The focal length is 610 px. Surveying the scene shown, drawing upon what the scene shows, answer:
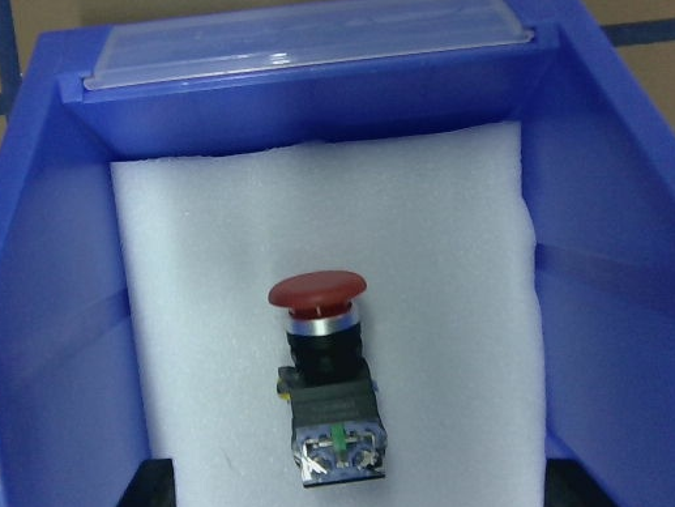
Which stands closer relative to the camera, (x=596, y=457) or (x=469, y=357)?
(x=596, y=457)

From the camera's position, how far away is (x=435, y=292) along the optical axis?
257mm

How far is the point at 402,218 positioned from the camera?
0.253 metres

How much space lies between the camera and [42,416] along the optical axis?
172mm

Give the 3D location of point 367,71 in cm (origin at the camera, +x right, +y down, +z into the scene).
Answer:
(1.1, -6.4, 21.4)

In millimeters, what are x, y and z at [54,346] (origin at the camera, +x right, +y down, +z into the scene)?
(-87, 29, 183)

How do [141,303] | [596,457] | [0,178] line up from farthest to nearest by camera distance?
[141,303] > [596,457] > [0,178]

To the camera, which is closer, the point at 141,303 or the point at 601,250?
the point at 601,250

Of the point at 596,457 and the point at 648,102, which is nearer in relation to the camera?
the point at 648,102

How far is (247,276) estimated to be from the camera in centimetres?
25.3

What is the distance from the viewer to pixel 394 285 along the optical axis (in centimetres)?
25.6

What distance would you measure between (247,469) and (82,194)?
0.441 ft

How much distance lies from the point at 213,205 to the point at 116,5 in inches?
4.14

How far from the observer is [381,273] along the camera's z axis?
0.256 metres

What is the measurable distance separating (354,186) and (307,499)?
5.42 inches

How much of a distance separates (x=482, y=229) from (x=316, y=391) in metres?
0.096

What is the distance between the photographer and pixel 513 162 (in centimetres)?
25.2

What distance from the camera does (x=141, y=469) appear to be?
137 mm

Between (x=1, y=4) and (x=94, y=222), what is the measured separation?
124 mm

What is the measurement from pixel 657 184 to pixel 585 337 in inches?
2.89

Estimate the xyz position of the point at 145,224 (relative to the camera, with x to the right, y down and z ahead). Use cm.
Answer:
(-7.9, -1.2, 24.8)

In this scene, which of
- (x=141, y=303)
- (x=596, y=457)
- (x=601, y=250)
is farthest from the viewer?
(x=141, y=303)

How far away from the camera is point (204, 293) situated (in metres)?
0.252
